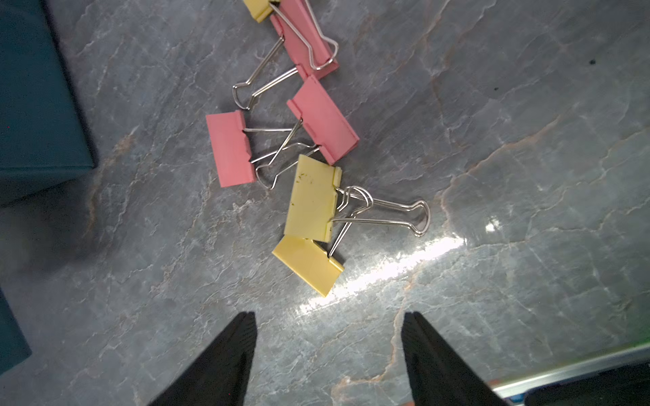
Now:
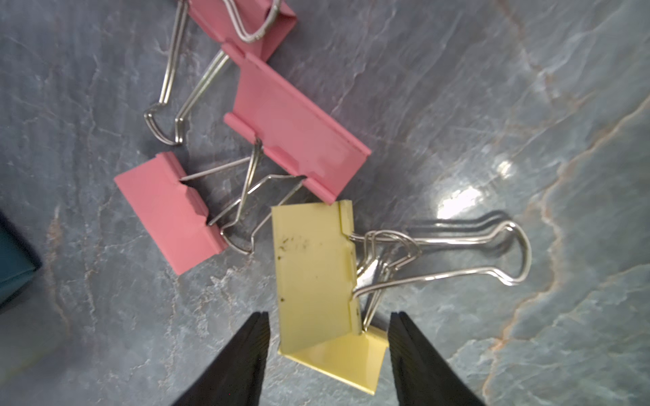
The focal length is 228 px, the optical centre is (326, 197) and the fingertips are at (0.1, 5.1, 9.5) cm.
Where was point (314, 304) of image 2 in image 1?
[308, 215]
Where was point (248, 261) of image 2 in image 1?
[264, 197]
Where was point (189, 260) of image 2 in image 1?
[231, 180]
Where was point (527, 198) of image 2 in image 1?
[434, 192]
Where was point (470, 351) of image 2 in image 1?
[391, 288]
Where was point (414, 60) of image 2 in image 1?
[391, 104]
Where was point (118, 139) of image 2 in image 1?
[206, 95]
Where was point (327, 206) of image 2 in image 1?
[328, 166]
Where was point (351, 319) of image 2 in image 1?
[325, 233]
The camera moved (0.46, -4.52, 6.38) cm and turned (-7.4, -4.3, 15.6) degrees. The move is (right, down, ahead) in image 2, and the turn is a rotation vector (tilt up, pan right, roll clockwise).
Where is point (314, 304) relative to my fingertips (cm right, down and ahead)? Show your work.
Match in image 1: (308, 215)
Lens distortion: small
Without the rotation = (308, 215) rotated by (7.4, 4.3, -15.6) degrees = (326, 188)
Shift in y = 188 − 304 = -116 px
Pixels from centre = 188 − 197 = -9 px
Depth = (focal length × move down − pixels from centre × move ahead) / shift = (228 × (-4.52) − (-9) × 6.38) / (-116) = (-1030.56 − (-57.42)) / (-116) = -973.14 / (-116) = 8.4 cm
Right of the camera ≈ -0.4 cm
Down from the camera ≈ 3.7 cm
From the fingertips = (right, down, depth) − fingertips = (-0.4, 3.7, 8.4) − (0.1, 5.1, 9.5) = (-0.5, -1.4, -1.1) cm
Would closing now pinch that exact spot? maybe
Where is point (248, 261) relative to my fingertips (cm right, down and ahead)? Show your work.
Match in image 1: (264, 197)
Lens distortion: small
Without the rotation = (264, 197) rotated by (7.4, 4.3, -15.6) degrees = (280, 182)
Shift in y = 182 − 261 = -79 px
Pixels from centre = 182 − 197 = -15 px
Depth = (focal length × move down − pixels from centre × move ahead) / shift = (228 × (-4.52) − (-15) × 6.38) / (-79) = (-1030.56 − (-95.7)) / (-79) = -934.86 / (-79) = 11.8 cm
Right of the camera ≈ -4.0 cm
Down from the camera ≈ 3.1 cm
From the fingertips = (right, down, depth) − fingertips = (-4.0, 3.1, 11.8) − (0.1, 5.1, 9.5) = (-4.1, -2.0, 2.3) cm
Would closing now pinch that exact spot? no
